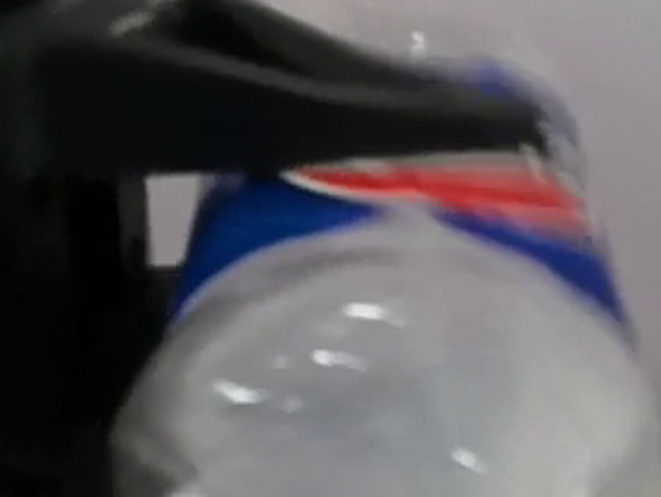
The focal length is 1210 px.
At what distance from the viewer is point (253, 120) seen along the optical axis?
0.170 m

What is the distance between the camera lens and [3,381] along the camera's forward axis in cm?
17.8

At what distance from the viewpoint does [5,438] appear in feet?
0.592

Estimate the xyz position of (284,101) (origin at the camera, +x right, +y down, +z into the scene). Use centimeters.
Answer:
(-0.6, -2.1, 17.0)

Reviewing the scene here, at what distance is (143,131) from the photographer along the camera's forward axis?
16.7 cm

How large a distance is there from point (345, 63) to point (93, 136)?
0.133 feet

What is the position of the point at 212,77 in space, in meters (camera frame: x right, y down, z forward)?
(-0.016, -0.024, 0.168)

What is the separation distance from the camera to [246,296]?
15.6 centimetres

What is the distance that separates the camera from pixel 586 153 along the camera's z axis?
1.883 ft

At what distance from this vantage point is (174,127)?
16.7 cm

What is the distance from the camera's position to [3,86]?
0.161 metres

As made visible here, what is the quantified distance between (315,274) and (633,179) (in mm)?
457

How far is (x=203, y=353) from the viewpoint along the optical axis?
154mm

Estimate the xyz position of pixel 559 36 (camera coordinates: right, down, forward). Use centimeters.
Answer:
(10.4, -9.6, 54.3)

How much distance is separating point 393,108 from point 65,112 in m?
0.046
